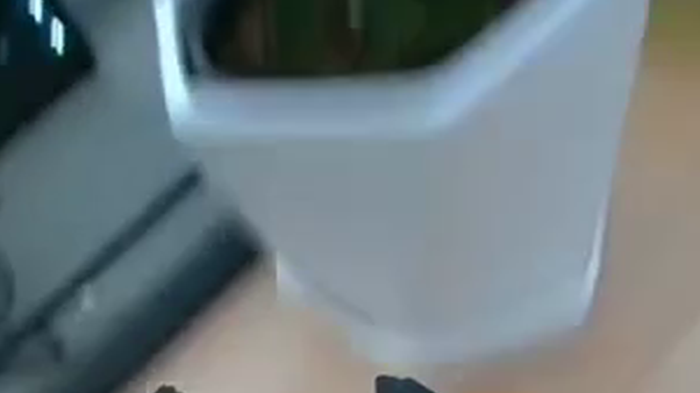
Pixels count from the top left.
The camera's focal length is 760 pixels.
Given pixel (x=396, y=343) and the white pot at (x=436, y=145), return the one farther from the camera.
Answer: Pixel (x=396, y=343)
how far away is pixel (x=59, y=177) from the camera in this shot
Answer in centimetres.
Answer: 197.5 cm
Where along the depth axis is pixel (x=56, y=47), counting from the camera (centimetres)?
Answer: 223.0 cm
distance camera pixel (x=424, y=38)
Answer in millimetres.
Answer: 208 mm
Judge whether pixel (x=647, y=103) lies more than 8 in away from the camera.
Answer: Yes
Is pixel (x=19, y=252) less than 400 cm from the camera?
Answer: Yes
